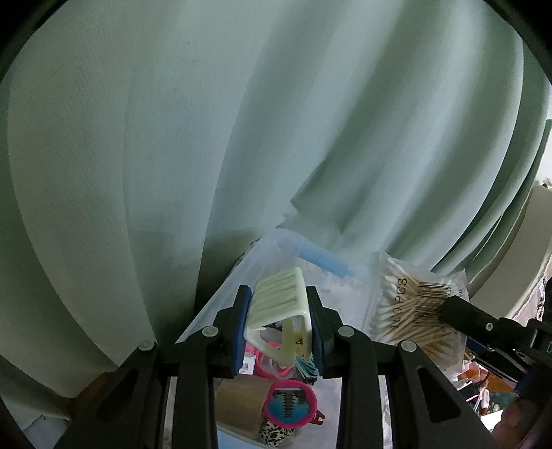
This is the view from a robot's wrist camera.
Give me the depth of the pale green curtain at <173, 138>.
0.179 meters
